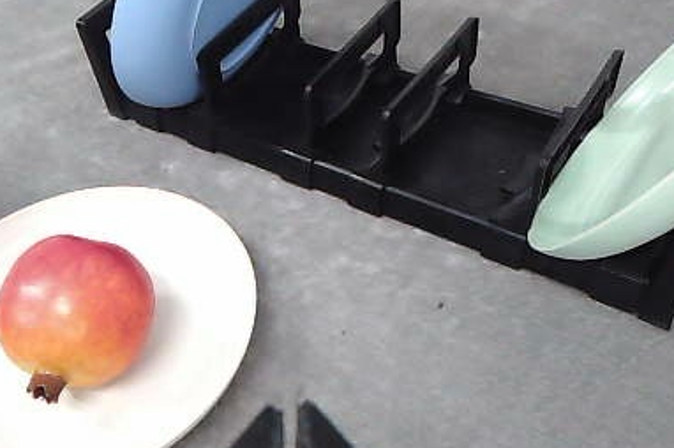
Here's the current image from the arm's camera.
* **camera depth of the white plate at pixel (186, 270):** 46.9 centimetres
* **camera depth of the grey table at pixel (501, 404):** 39.0 centimetres
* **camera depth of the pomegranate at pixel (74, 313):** 37.7 centimetres
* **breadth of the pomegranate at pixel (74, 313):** 7.8 centimetres
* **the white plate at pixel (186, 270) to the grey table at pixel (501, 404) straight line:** 19.3 centimetres
